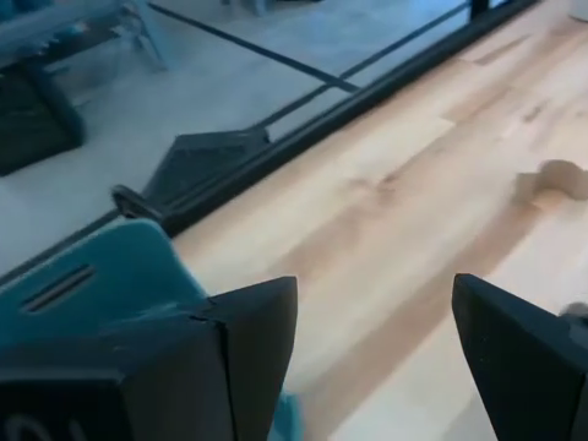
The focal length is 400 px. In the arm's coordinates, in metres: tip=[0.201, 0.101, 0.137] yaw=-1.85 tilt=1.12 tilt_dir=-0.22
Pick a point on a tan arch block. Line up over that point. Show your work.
Tan arch block: pixel (560, 181)
Going straight down, the gripper lands: below the image
Offset right in the image ≈ 0.157 m
Offset up in the image ≈ 0.189 m
Image right, in the arm's axes = (cos(yaw), sin(yaw)) = (cos(-1.85), sin(-1.85)) = (-0.276, -0.961)
Image up, in the arm's axes = (-sin(yaw), cos(yaw)) = (0.961, -0.276)
Move = offset right × image right + offset up × image up = 0.157 × (-0.276, -0.961) + 0.189 × (0.961, -0.276) = (0.138, -0.203) m
Goal = tip + move = (0.201, 0.101) + (0.138, -0.203) = (0.339, -0.102) m
Distance to move = √(0.138² + (-0.203)²) = 0.245 m
Lined up before moving (within 0.02 m)? 0.245 ≥ 0.02, so no
